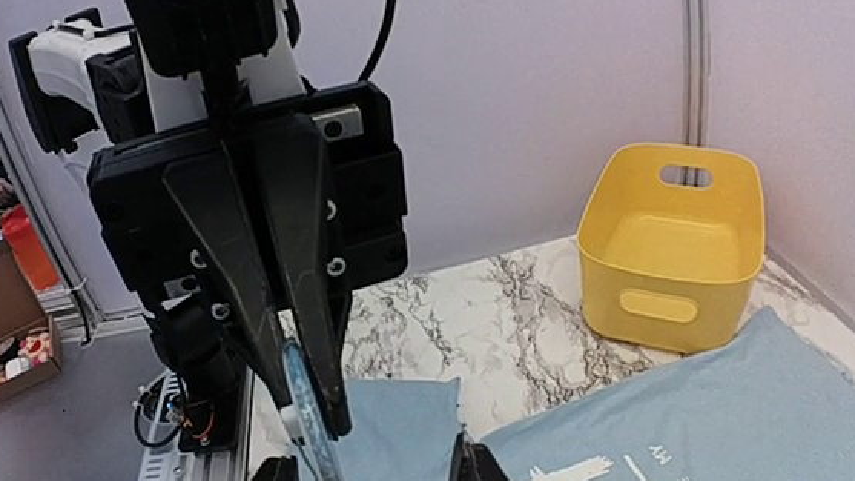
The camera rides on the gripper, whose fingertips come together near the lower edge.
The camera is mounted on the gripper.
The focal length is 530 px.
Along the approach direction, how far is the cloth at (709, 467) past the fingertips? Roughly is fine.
Roughly 16 centimeters.
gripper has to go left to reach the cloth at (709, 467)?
No
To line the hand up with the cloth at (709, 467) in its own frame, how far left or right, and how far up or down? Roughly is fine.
31 centimeters right and 28 centimeters down.
